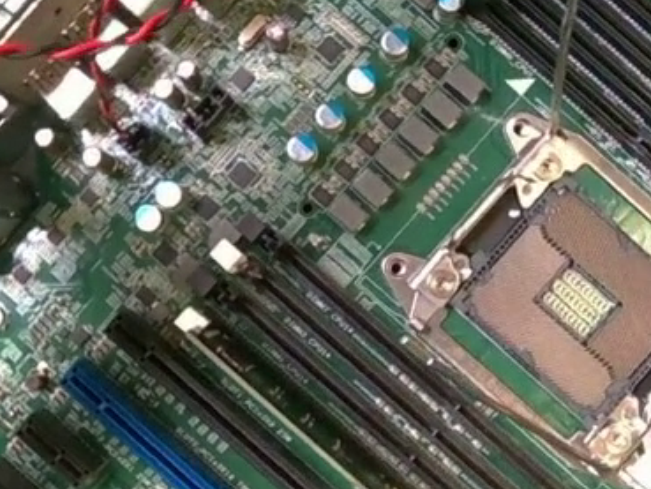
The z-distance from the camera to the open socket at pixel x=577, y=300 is 21 cm.
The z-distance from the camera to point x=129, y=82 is 21 cm.
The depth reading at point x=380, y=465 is 20 cm.
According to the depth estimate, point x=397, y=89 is 21 cm from the camera.
